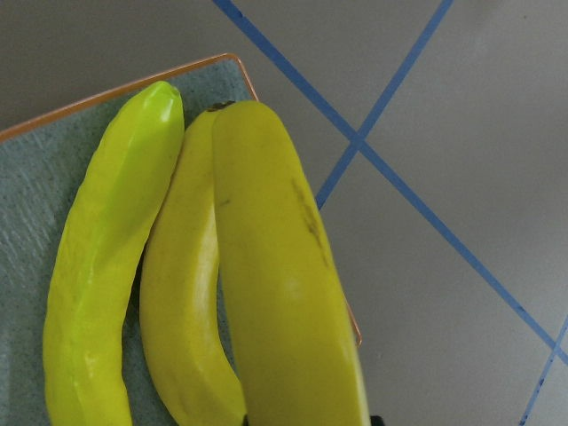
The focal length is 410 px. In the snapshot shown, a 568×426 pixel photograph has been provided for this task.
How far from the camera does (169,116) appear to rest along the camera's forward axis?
200 millimetres

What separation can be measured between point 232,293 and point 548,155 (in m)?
0.49

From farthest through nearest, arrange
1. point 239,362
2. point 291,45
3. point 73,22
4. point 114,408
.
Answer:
point 291,45
point 73,22
point 114,408
point 239,362

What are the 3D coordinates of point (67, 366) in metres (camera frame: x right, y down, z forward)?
(-0.098, 0.069, 0.186)

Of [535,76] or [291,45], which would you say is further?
[535,76]

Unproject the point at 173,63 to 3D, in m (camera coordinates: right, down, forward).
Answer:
(-0.074, -0.101, 0.276)

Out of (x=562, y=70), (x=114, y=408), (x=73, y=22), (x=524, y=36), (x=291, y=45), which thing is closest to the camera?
(x=114, y=408)

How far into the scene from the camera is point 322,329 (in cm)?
11.8

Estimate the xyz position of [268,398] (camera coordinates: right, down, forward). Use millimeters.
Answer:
(-4, 51, 115)

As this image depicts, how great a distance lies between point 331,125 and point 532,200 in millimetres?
286

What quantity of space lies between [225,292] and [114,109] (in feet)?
0.42

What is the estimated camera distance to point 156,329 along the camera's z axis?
0.674 feet

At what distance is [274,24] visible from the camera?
0.31 metres

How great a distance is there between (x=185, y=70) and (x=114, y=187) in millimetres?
75

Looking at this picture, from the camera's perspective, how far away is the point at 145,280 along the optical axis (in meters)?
0.21

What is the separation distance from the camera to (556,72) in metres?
0.47

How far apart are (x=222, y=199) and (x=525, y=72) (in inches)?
17.38

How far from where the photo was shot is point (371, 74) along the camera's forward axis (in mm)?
352

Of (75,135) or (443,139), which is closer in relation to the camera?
(75,135)

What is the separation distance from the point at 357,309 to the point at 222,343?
0.555 ft

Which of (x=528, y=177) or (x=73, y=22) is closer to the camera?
(x=73, y=22)

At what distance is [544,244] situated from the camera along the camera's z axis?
0.49 meters

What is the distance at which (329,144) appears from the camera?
13.31 inches
